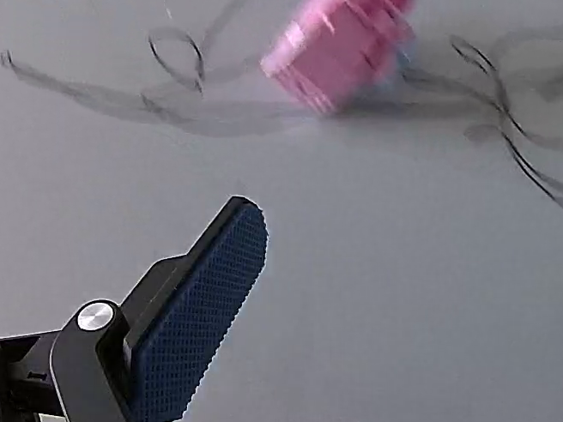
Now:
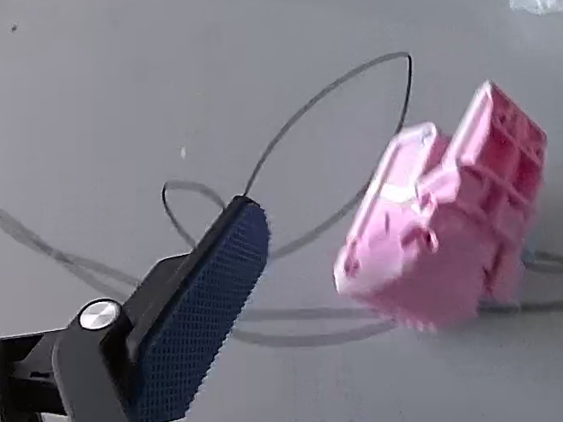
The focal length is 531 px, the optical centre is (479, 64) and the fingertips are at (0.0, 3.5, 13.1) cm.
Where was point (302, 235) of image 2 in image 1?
[248, 59]
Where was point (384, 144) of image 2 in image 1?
out of view
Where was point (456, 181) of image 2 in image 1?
out of view
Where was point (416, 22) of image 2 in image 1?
out of view
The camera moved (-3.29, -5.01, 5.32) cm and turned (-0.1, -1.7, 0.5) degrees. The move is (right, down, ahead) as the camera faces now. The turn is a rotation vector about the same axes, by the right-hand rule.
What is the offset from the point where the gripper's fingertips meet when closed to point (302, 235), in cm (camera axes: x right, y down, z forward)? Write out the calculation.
Match in image 1: (248, 59)
Lens distortion: too large to triangulate
Estimated depth ≈ 13.9 cm
Right of the camera ≈ -5.0 cm
Down from the camera ≈ 4.8 cm
Offset = (right, down, depth) − fingertips = (-5.0, 4.8, 13.9) − (0.0, 3.5, 13.1) = (-5.0, 1.3, 0.8) cm
Between the fingers? maybe
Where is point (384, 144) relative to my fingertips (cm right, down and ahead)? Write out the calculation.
Match in image 1: out of view, so can't triangulate
Estimated depth ≈ 16.1 cm
Right of the camera = (x − centre x) × depth / focal length = (384 − 479) × 16.1 / 531 = -2.9 cm
Down from the camera = (y − centre y) × depth / focal length = (144 − 64) × 16.1 / 531 = 2.4 cm
Offset = (right, down, depth) − fingertips = (-2.9, 2.4, 16.1) − (0.0, 3.5, 13.1) = (-2.9, -1.1, 3.0) cm
Between the fingers? no
